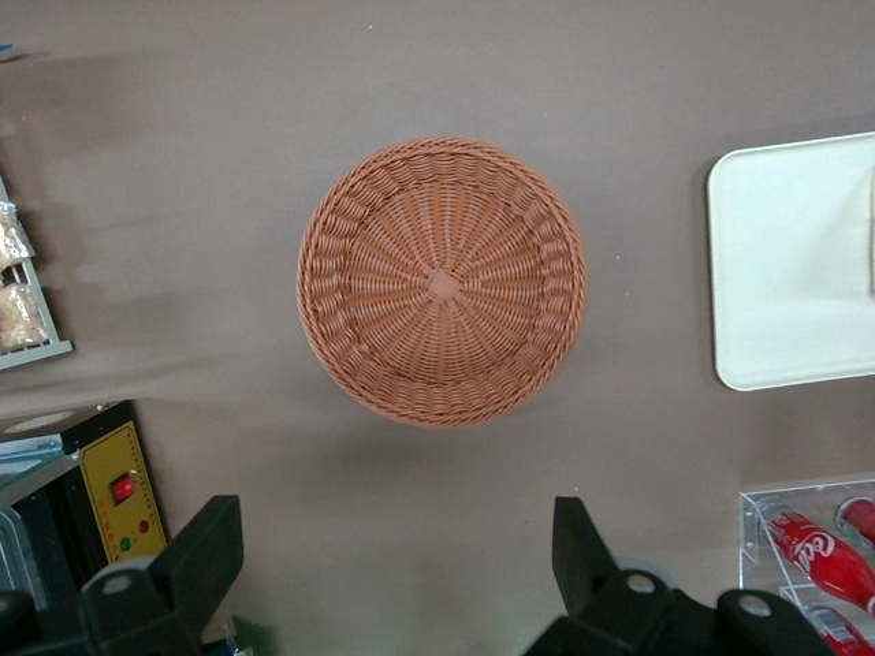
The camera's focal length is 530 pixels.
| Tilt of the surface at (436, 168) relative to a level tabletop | 57 degrees |
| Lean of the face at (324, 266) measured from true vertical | 37 degrees |
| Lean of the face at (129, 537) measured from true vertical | 2 degrees |
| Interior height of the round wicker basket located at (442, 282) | 4.4 centimetres |
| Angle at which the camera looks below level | 81 degrees |
